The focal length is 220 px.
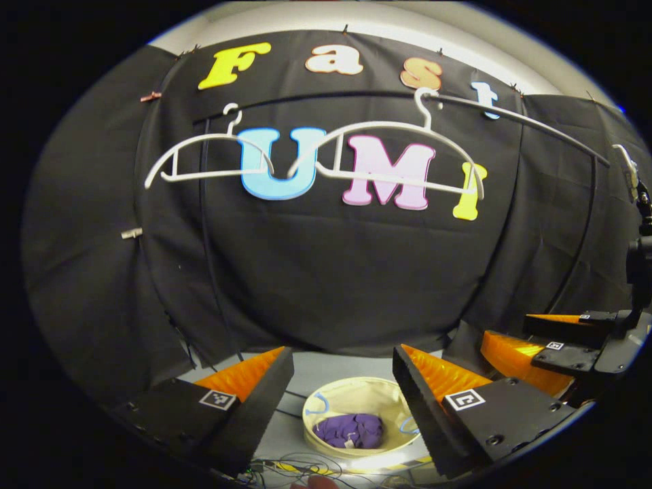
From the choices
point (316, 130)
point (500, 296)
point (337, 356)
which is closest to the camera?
point (316, 130)

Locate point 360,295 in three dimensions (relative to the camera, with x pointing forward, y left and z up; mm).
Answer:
(942, -156, -263)

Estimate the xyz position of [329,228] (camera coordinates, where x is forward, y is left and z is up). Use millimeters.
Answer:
(832, -11, 70)

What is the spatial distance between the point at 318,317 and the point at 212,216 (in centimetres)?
69.9

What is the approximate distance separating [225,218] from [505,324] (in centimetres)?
148.1

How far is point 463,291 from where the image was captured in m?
0.995

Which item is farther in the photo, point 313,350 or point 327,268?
point 313,350

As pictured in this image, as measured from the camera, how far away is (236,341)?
3.440 feet

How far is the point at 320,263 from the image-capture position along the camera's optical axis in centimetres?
88.3

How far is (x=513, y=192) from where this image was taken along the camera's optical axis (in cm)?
78.5

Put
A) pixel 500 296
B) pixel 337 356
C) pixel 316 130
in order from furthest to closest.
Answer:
pixel 337 356 → pixel 500 296 → pixel 316 130

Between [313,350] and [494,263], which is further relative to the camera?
[313,350]

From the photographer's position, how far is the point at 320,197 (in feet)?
2.591

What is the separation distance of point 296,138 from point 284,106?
6.45 inches

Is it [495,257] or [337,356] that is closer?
[495,257]

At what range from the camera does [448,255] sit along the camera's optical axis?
2.935 ft

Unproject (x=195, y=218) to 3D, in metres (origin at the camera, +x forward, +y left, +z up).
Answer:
(0.774, 0.542, 0.122)

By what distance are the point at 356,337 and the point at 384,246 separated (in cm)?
59.3

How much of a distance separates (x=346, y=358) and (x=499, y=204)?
4.172 ft

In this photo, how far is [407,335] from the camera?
3.517 ft

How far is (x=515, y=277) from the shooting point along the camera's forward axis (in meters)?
0.807

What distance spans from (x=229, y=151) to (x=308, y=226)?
458 mm

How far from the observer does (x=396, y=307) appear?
3.218 feet
